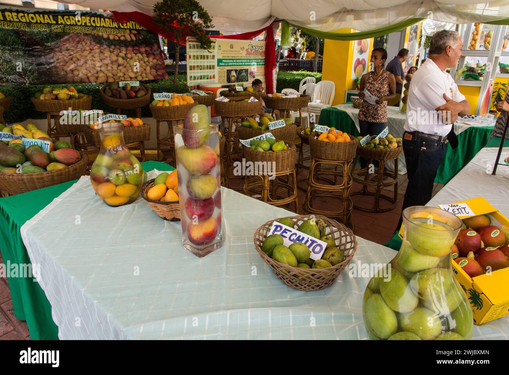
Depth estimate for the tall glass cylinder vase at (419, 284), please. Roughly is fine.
34 inches
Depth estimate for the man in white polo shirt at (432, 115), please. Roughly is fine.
102 inches
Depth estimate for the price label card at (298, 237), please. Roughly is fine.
49 inches
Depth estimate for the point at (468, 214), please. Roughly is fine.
54 inches
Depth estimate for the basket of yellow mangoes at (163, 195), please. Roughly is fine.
61 inches
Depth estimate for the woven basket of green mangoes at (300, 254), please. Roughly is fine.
46 inches
